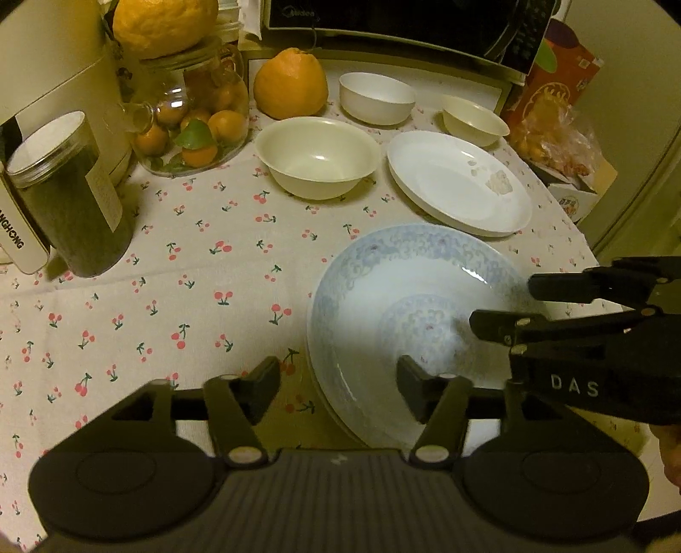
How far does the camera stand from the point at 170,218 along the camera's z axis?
244 millimetres

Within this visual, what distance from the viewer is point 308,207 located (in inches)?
10.83

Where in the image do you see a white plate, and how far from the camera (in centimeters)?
[458,183], 33.2 centimeters

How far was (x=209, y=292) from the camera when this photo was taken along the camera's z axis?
21.3 cm

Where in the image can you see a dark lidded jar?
(72, 196)

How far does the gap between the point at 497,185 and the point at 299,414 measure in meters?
0.33

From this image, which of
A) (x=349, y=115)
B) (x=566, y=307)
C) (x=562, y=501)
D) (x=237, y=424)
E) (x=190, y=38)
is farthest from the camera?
(x=349, y=115)

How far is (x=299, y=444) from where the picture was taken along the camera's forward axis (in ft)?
0.55

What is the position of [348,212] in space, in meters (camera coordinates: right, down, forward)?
(0.009, -0.070, 0.278)

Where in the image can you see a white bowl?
(377, 98)

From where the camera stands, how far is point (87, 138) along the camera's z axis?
143mm

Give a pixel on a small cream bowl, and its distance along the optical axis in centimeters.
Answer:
(475, 119), 41.7 centimeters

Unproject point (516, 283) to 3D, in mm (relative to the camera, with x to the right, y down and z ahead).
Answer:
(138, -7, 220)

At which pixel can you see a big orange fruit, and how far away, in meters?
(292, 85), 0.307 meters

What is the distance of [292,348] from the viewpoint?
0.20 meters

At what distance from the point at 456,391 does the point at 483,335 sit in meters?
0.10

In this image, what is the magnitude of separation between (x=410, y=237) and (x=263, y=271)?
0.366 feet

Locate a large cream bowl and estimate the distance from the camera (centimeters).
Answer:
[317,158], 30.5 centimeters

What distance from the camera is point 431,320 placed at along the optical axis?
219mm

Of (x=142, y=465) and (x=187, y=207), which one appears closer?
(x=142, y=465)

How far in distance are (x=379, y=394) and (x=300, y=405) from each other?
4.7 centimetres

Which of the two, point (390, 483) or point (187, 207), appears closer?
point (390, 483)

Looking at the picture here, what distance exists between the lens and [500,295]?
229mm
